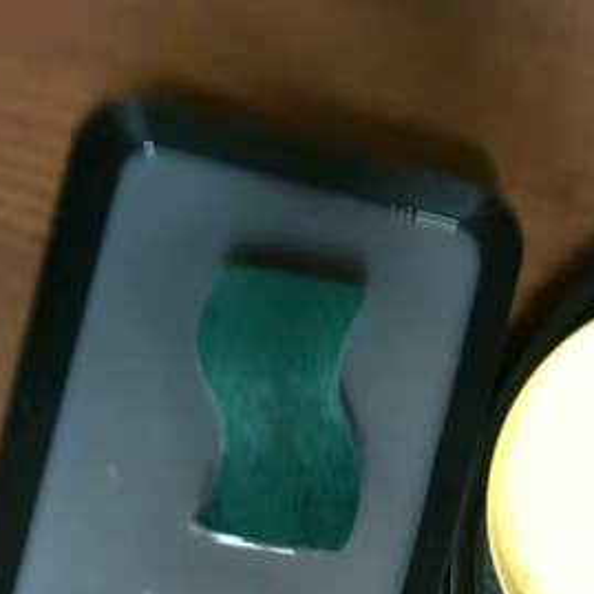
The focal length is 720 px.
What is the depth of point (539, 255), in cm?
33.5
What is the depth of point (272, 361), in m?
0.294
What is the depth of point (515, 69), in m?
0.333
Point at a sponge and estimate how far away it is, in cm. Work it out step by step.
Pixel: (283, 409)
Edge pixels: (275, 545), (281, 265)
Size in pixels = sqrt((281 - 275)**2 + (545 - 265)**2) = 280 px
Physical size ~ 11.6 cm
Depth = focal length * physical size / size in pixels = 720 * 11.6 / 280 = 29.8 cm
